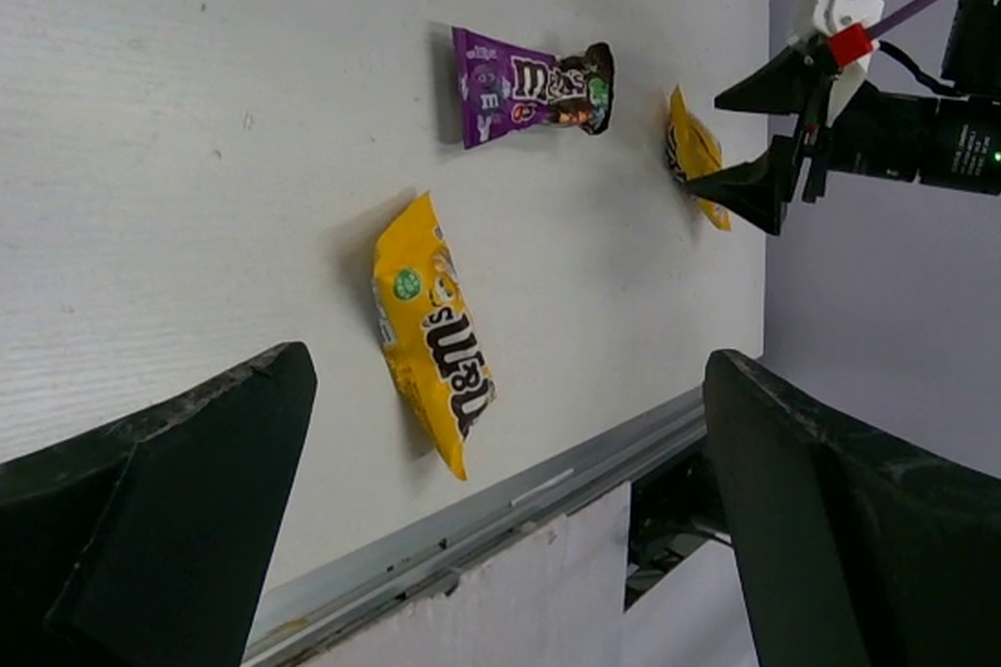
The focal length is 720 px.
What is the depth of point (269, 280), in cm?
30.4
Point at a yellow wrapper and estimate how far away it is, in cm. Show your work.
Position in the image: (437, 364)
Endpoints: (390, 225), (463, 443)
Size in pixels = sqrt((463 - 390)^2 + (443 - 225)^2) = 230 px
True size: about 11.9 cm
Depth = focal length * true size / size in pixels = 720 * 11.9 / 230 = 37.3 cm
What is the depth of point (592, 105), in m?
0.435
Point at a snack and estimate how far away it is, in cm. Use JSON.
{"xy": [514, 90], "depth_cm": 38.9}
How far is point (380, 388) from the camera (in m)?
0.357
